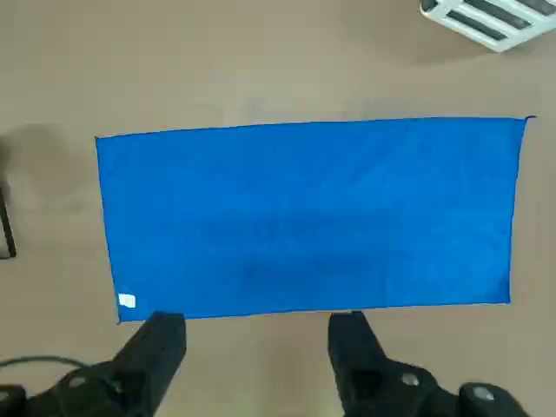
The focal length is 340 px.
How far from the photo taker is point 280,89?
566mm

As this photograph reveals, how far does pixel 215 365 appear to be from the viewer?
65.1cm

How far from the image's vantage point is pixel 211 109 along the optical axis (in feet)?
1.87

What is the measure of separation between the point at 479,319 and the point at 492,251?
136 millimetres

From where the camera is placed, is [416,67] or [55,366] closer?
[416,67]

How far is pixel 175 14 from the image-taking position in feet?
1.79

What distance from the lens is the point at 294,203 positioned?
0.59 meters

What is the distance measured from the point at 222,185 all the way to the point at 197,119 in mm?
120

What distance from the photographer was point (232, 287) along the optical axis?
61.9cm

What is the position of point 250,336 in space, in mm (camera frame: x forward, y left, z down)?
(641, 57, 238)

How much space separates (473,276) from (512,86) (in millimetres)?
340

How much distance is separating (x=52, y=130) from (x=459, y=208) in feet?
2.38

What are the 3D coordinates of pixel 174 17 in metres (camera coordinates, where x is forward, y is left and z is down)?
(0.545, 0.174, -0.318)

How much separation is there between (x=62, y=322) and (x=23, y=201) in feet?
0.78

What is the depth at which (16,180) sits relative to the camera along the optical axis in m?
0.59

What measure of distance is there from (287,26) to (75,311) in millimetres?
641

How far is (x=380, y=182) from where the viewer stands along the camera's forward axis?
586 mm

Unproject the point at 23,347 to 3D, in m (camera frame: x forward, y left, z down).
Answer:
(0.643, 0.497, 0.262)

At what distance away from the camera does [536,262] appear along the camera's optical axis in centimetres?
62.0

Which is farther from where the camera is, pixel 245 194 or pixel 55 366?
pixel 55 366
